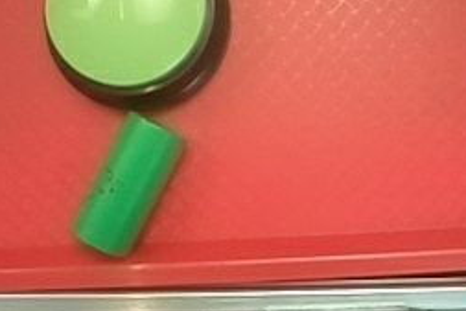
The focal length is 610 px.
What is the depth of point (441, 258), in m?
0.281
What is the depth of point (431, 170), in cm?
29.7
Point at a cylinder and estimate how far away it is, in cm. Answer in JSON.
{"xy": [128, 184], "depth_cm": 26.9}
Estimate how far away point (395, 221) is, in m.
0.296
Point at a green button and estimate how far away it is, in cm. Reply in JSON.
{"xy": [133, 8], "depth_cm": 26.5}
